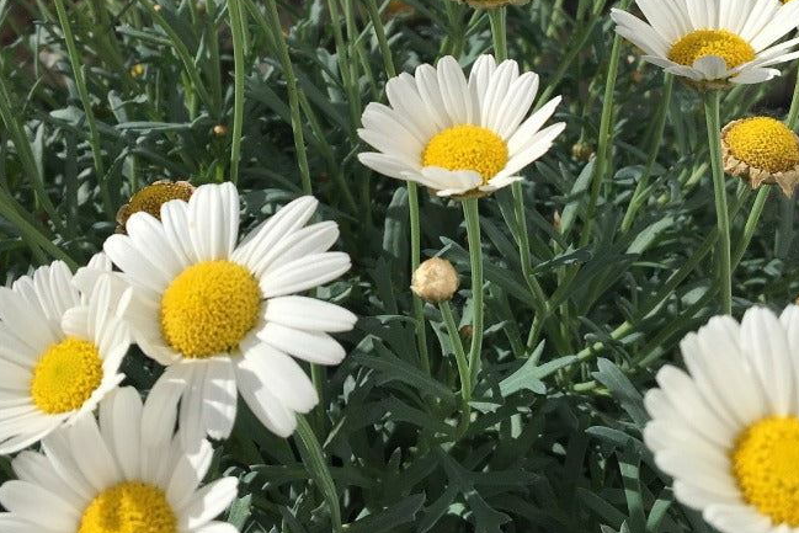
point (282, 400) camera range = 20.5cm
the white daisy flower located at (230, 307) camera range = 21.6cm
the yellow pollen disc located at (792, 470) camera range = 19.6cm
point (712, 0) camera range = 25.4cm
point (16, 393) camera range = 22.1cm
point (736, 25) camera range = 25.2cm
